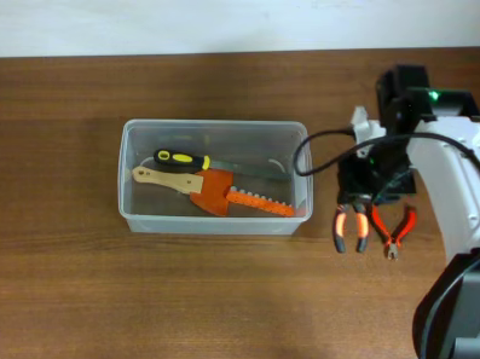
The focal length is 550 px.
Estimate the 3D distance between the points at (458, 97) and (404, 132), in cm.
6.6
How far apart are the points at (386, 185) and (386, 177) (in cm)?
2.3
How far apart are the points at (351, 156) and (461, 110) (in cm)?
19.8
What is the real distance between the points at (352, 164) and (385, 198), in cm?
6.5
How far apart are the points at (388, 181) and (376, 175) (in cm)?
1.7
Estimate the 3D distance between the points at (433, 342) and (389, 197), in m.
0.32
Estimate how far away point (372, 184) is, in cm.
74.9
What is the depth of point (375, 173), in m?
0.73
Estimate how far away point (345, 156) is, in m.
0.78
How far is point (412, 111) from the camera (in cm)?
60.4
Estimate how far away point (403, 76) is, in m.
0.68
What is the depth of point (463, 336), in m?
0.48
